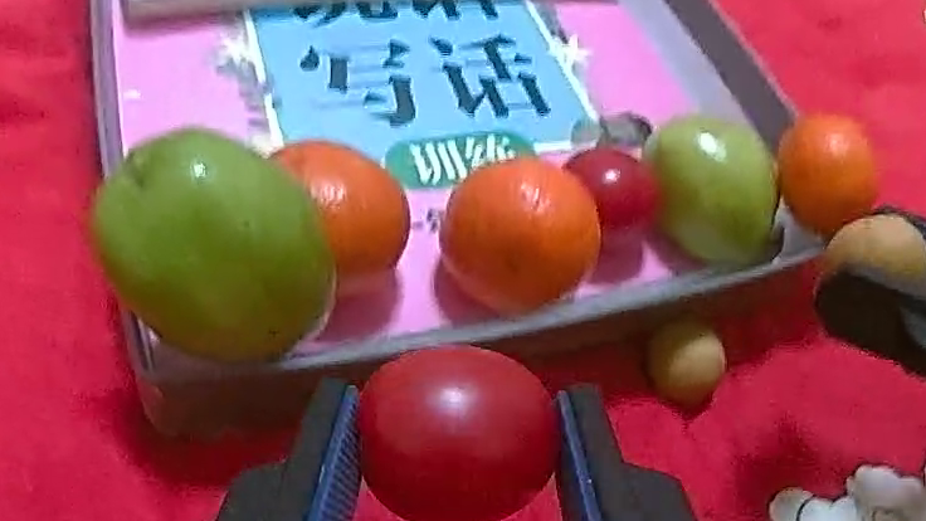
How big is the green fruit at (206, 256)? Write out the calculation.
Actual size ≈ 4.1 cm
Endpoints: (141, 322), (290, 173)
Size in the image = sqrt((290 - 141)^2 + (322 - 173)^2) = 211 px
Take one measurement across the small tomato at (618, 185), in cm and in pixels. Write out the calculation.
Actual size ≈ 2.8 cm
Endpoints: (594, 147), (646, 229)
Size in the image = sqrt((646 - 594)^2 + (229 - 147)^2) = 97 px
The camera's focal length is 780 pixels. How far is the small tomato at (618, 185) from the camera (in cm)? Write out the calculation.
Depth = focal length * actual size / size in the image = 780 * 2.8 / 97 = 22.5 cm
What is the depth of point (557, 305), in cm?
20.1
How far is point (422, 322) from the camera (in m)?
0.203
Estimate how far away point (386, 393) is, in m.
0.111
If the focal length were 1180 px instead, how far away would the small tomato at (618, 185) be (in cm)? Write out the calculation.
Depth = focal length * actual size / size in the image = 1180 * 2.8 / 97 = 34.1 cm
